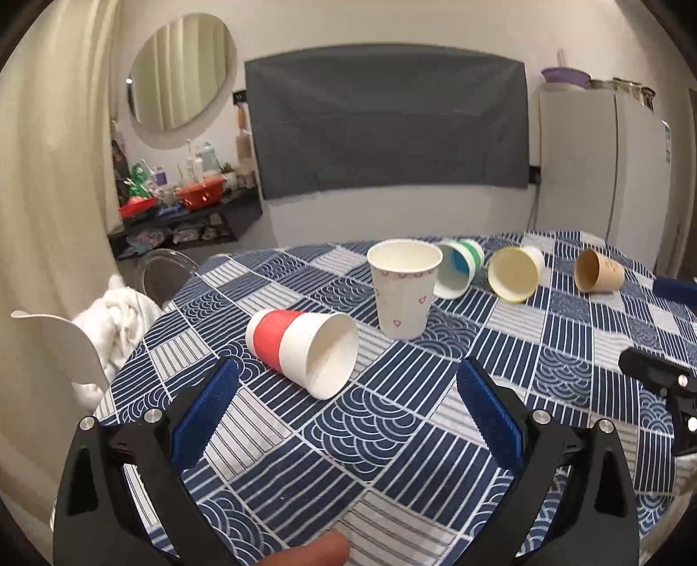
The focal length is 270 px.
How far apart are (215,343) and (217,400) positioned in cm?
23.4

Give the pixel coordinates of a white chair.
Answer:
[61,349]

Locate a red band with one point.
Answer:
(276,338)

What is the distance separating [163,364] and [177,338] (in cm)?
5.1

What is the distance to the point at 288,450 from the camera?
0.177 metres

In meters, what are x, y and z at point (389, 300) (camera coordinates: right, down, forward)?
(0.039, 0.016, 0.253)

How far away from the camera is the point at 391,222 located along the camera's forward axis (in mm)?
1071

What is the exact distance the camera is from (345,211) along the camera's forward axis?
3.450 ft

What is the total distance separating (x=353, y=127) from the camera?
0.882m

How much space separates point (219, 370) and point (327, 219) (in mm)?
1019

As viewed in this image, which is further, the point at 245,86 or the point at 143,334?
the point at 245,86

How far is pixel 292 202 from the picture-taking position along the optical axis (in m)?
1.039

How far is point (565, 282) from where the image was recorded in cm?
34.0

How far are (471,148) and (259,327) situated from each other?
3.438ft

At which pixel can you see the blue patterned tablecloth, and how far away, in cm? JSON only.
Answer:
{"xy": [369, 437], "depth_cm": 18.5}

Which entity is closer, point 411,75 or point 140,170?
point 411,75

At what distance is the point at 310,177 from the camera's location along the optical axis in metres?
0.982

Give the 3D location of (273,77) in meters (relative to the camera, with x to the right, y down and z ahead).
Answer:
(-0.279, -0.777, 0.781)

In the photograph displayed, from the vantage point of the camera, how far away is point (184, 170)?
0.913m

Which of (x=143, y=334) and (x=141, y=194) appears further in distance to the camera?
(x=141, y=194)
